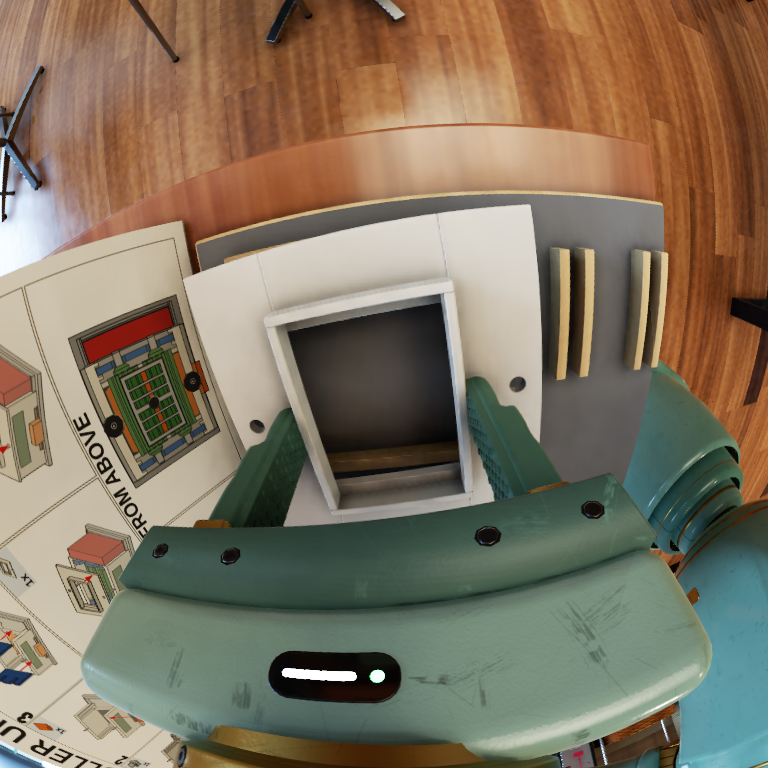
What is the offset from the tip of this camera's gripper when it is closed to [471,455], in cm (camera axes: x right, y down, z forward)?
(4.3, 2.3, 1.1)

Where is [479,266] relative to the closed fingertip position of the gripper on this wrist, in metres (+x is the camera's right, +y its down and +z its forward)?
(0.038, -0.059, -0.027)

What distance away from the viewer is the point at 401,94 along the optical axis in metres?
0.637

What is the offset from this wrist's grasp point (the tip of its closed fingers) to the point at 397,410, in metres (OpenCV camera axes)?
(0.008, 0.002, 0.041)

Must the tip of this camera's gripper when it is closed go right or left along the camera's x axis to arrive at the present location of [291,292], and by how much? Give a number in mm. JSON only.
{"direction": "left", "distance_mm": 37}

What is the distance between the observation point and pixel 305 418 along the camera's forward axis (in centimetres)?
14.4

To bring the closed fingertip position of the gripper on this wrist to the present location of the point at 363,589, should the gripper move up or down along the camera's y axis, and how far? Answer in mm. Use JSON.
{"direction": "down", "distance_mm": 21}

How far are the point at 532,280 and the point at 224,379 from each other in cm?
14.2

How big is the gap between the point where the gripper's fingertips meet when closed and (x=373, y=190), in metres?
0.110

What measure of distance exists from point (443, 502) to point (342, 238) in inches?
5.51

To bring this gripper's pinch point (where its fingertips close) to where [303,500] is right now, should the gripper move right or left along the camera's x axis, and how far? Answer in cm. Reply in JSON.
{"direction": "left", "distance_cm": 4.4}

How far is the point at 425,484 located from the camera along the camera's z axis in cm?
17.0

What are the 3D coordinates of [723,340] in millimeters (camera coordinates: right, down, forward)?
(1326, -170, 867)

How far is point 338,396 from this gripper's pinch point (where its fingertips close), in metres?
0.046

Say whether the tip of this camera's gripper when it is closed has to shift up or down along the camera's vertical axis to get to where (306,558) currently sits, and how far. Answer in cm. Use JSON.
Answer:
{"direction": "down", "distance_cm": 2.0}

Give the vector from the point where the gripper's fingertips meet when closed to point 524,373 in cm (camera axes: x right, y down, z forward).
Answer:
(6.3, -1.7, -0.8)

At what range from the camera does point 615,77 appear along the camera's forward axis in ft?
1.782

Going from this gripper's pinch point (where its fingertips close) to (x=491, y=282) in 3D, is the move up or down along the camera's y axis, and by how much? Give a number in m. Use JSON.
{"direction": "up", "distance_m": 0.053}

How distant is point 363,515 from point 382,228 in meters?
0.146

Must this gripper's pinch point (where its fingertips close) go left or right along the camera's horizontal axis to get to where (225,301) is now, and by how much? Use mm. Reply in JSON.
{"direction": "left", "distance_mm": 67}
